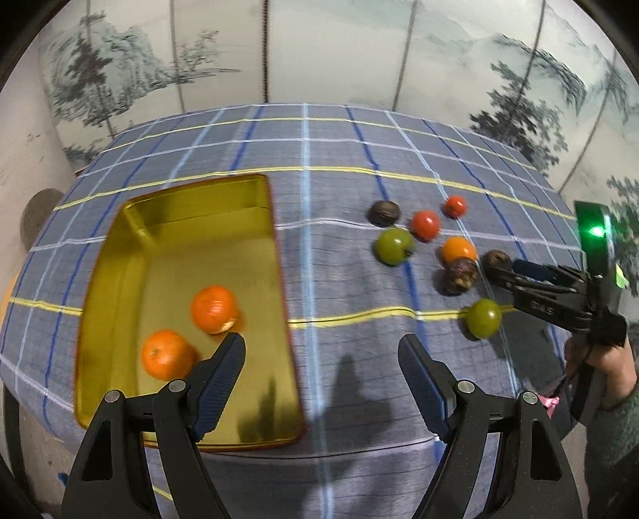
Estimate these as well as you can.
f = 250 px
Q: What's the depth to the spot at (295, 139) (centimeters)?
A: 37.9 centimeters
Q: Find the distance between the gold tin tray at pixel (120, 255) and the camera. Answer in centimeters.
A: 19.6 centimeters
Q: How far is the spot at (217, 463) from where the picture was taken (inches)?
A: 4.9 inches
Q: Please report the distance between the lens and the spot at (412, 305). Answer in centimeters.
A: 21.1 centimeters
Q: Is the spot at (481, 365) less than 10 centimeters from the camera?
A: no
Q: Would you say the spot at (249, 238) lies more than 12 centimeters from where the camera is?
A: yes
